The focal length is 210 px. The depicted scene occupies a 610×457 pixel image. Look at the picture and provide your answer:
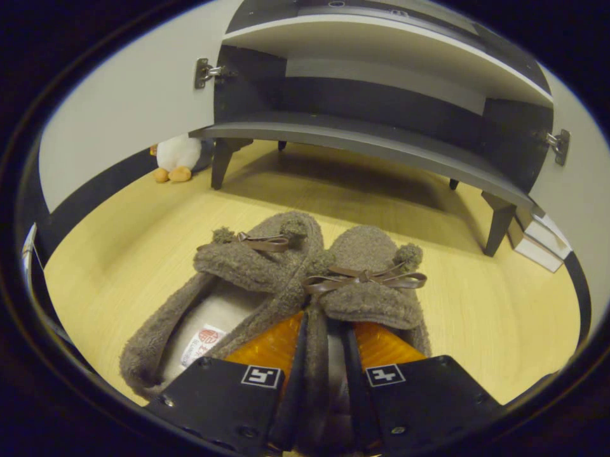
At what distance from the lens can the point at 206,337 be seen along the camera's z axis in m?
0.111

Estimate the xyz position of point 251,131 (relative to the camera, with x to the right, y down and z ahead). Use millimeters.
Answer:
(-65, -129, 208)

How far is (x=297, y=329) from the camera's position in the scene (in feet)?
0.356

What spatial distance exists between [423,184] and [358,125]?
226 mm

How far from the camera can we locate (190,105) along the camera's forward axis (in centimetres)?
18.5

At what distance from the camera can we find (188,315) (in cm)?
12.3

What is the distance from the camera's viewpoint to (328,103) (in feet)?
1.256

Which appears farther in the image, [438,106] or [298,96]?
[298,96]

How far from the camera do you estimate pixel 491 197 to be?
0.166 meters

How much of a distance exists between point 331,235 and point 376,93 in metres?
0.373

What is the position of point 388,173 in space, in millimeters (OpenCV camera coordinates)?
(184, -141, 412)

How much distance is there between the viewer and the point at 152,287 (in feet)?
0.535

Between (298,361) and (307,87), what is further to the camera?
(307,87)

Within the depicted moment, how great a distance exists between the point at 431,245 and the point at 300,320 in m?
0.213

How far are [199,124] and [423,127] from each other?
430 millimetres

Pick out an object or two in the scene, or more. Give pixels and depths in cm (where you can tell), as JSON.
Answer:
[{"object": "plush toy", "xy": [175, 158], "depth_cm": 32.4}, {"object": "open shoe cabinet", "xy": [357, 143], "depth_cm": 17.9}, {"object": "white box", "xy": [537, 238]}]

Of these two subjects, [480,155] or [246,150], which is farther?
[246,150]

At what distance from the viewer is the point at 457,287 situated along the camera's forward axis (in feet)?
0.596
